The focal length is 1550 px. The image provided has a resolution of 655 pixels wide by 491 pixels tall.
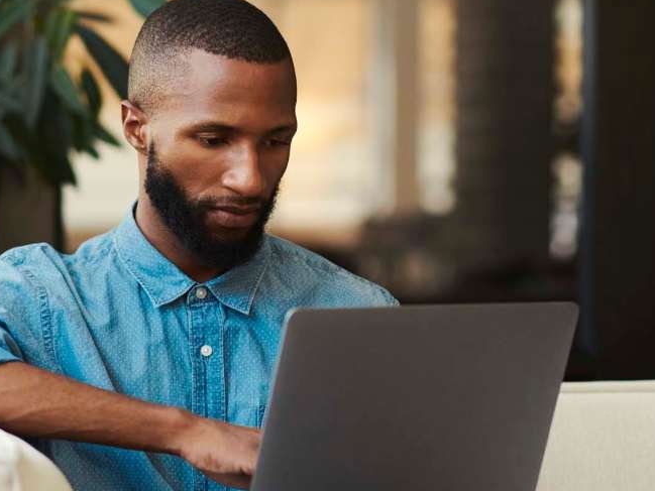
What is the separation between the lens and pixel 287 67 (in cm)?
173

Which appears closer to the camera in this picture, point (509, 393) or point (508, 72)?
point (509, 393)

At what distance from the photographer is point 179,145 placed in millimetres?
1705

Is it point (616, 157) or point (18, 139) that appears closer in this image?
point (18, 139)

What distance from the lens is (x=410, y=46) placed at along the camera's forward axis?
10.5 ft

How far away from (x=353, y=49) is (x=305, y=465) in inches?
73.6

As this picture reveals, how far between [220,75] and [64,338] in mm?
335

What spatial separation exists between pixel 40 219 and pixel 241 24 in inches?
53.9

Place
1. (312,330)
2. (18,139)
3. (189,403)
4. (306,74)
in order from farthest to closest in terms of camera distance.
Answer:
1. (306,74)
2. (18,139)
3. (189,403)
4. (312,330)

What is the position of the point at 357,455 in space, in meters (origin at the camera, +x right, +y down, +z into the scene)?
(0.03, 0.19, 1.43)

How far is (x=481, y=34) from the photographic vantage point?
3235 mm

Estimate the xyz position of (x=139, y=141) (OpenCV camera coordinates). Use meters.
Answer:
(-0.22, -0.12, 1.78)

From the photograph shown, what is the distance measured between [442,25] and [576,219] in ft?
1.63

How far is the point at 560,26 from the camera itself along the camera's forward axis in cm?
326

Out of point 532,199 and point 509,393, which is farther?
point 532,199

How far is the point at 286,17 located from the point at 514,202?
618 mm

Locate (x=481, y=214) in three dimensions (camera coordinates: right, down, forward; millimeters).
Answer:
(323, -65, 3263)

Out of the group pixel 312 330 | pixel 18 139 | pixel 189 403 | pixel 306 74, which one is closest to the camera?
pixel 312 330

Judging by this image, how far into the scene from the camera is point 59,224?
3.01m

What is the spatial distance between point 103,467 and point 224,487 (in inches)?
5.3

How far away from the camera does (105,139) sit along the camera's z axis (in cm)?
269

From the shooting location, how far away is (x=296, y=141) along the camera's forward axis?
3.17 metres

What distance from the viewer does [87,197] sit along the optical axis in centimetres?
307
